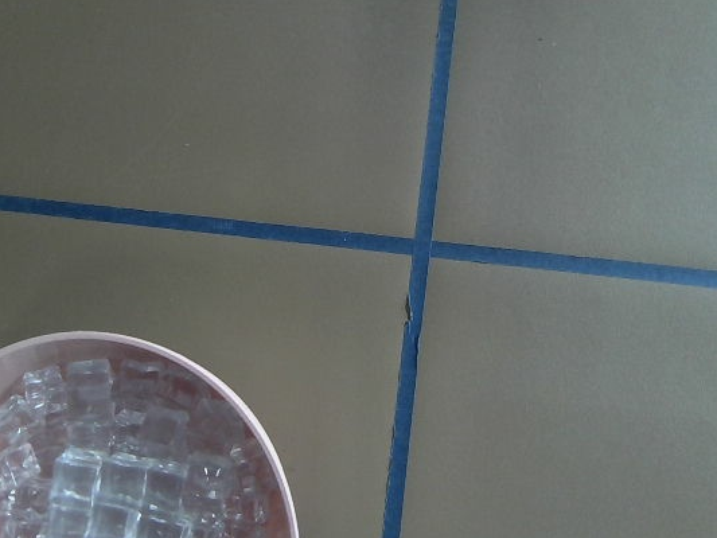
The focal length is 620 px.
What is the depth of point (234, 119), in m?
0.393
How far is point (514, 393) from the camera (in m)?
0.365
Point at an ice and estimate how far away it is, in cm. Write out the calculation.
Position in the image: (109, 533)
Endpoints: (89, 524), (133, 535)
Apparent size = √((133 − 89)² + (535 − 524)²) = 45 px
True size ≈ 2.4 cm
Distance = focal length × true size ÷ apparent size = 620 × 2.4 ÷ 45 = 33.1 cm
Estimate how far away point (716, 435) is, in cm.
35.5
